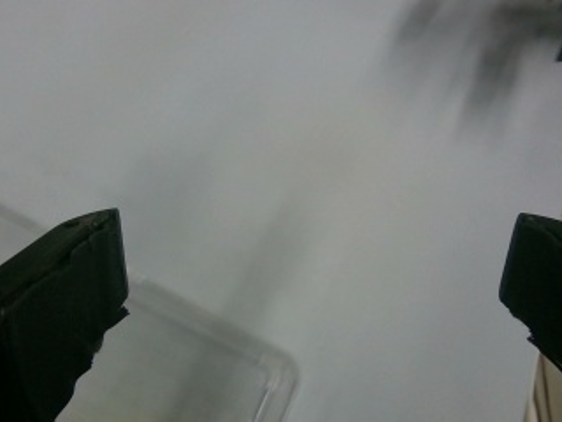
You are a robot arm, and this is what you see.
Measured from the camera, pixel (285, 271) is 25.5 cm away.
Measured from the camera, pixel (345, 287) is 25.7 cm away.
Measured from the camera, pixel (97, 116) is 28.0 cm away.
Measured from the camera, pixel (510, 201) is 29.9 cm away.
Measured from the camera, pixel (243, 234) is 26.0 cm away.
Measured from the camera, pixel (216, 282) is 24.7 cm away.
